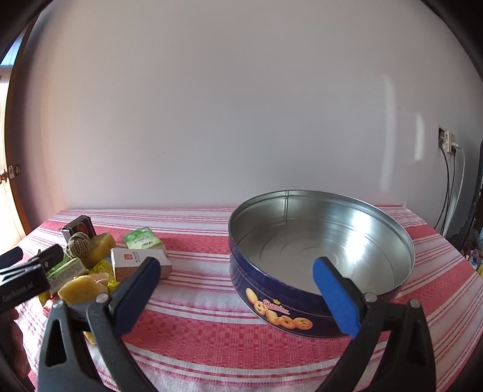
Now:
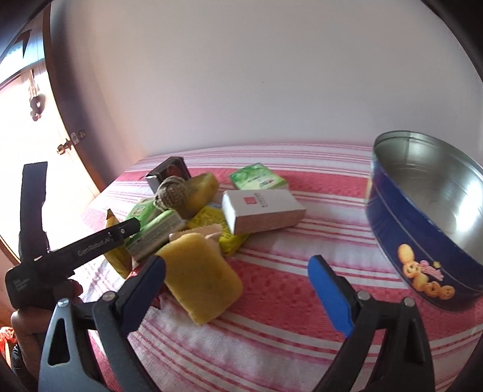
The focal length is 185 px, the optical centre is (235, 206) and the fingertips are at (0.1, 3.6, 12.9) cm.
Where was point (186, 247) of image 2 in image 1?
[79, 287]
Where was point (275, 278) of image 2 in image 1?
[146, 315]
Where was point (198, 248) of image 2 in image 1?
[88, 289]
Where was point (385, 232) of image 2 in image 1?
[240, 281]
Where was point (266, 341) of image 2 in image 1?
[139, 359]
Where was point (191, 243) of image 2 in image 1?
[83, 284]
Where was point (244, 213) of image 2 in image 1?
[121, 265]
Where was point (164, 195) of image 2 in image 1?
[72, 246]
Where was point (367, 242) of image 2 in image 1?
[226, 289]
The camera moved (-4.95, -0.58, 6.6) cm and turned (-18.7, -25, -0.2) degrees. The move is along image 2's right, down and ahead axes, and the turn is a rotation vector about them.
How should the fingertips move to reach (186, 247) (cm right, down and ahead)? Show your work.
Match in image 1: (79, 287)
Lens distortion: too large to triangulate
Estimated depth: about 12.6 cm
Right of the camera: about -3.5 cm
Down from the camera: about 2.9 cm
From the fingertips = (right, down, depth) - fingertips = (-3.5, 2.9, 12.6) - (0.1, 3.6, 12.9) = (-3.6, -0.7, -0.3) cm
Would closing now pinch that exact spot? maybe
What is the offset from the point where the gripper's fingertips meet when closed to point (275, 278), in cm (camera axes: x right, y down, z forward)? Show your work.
Match in image 1: (146, 315)
Lens distortion: too large to triangulate
Estimated depth: about 15.2 cm
Right of the camera: about 3.5 cm
Down from the camera: about 6.4 cm
From the fingertips = (right, down, depth) - fingertips = (3.5, 6.4, 15.2) - (0.1, 3.6, 12.9) = (3.4, 2.8, 2.3) cm
Would closing now pinch that exact spot? no
